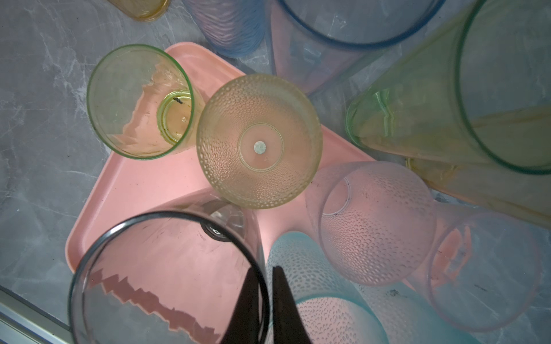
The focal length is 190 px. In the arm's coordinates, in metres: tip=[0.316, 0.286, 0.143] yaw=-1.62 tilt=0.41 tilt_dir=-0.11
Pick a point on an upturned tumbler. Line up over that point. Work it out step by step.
Upturned tumbler: pixel (259, 141)
Spot straight below the gripper: (270, 278)
Gap right in the picture ≈ -0.007 m
Gap up in the picture ≈ 0.065 m
Picture right, in the arm's axes = (cos(yaw), sin(yaw)) = (cos(-1.62), sin(-1.62)) = (-0.049, -0.999)
Picture up, in the arm's axes = (-sin(yaw), cos(yaw)) = (0.999, -0.049)
Move = gap right × picture right + gap up × picture up = -0.007 × (-0.049, -0.999) + 0.065 × (0.999, -0.049) = (0.065, 0.004) m
New position = tip + move = (0.316, 0.286) + (0.065, 0.004) = (0.381, 0.290) m
Distance to move = √(0.065² + 0.004²) = 0.065 m
Already lined up (within 0.02 m)? 0.065 ≥ 0.02, so no
